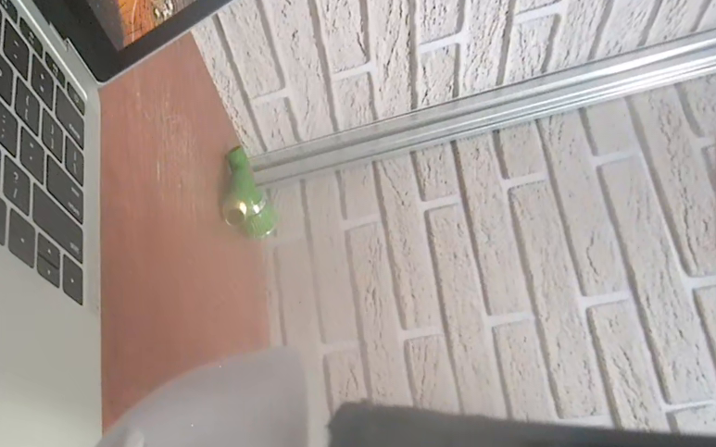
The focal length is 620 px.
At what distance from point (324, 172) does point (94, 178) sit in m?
0.569

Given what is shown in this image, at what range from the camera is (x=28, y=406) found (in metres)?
0.193

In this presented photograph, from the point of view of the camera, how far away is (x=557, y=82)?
844mm

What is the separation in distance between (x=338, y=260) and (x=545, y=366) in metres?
0.249

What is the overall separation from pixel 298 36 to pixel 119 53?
0.419 m

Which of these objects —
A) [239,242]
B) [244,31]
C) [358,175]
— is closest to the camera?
[239,242]

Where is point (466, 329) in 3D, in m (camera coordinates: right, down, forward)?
(0.112, 0.115, 0.750)

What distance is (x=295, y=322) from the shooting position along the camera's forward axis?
2.535ft

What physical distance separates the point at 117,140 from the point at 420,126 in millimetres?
540

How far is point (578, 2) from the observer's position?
2.524 feet

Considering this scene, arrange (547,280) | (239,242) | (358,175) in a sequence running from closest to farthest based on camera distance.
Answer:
(239,242) → (547,280) → (358,175)

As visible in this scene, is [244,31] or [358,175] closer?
[244,31]

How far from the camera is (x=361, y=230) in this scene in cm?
81.7

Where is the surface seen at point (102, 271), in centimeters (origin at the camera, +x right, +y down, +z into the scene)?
(-12.6, 2.0, 29.4)

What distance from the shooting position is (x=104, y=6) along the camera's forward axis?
0.294m

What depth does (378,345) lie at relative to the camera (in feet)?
2.464

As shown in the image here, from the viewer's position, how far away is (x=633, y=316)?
0.738m

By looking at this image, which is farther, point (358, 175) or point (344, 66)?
point (358, 175)

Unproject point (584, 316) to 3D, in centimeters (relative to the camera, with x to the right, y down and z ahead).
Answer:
(22.4, 9.9, 74.3)

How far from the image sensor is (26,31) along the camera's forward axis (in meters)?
0.257

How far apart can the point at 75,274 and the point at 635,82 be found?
0.734 metres

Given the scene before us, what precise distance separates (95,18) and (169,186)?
0.520 feet

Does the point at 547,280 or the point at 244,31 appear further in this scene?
the point at 547,280
